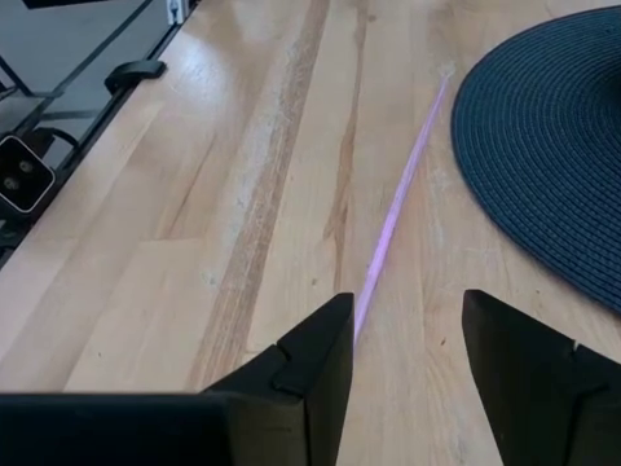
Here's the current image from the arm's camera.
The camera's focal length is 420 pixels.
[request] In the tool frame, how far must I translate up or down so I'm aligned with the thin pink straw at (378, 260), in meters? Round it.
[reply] down: 0.05 m
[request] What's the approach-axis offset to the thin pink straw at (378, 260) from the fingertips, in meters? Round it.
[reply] 0.13 m
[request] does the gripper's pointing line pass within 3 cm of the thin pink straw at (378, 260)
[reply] no
